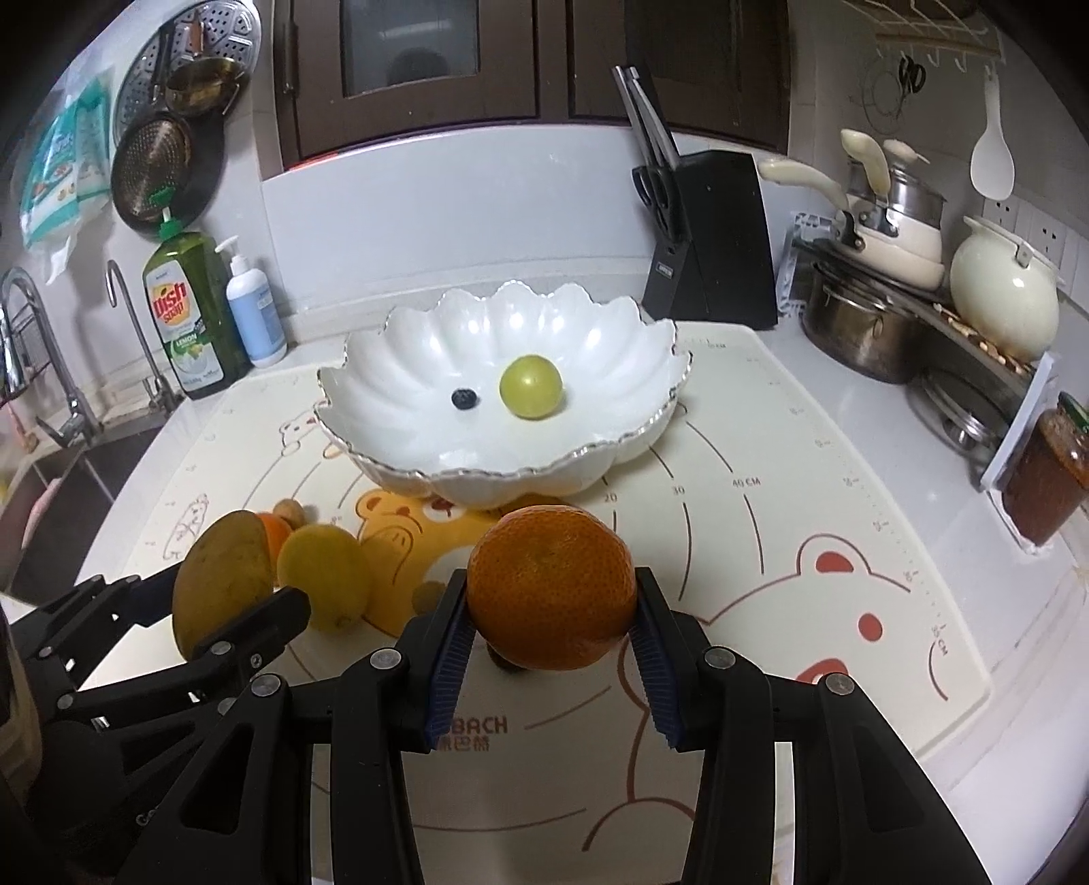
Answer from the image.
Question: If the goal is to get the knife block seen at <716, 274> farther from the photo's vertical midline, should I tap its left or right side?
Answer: left

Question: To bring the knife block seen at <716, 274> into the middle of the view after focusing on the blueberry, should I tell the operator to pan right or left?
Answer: right

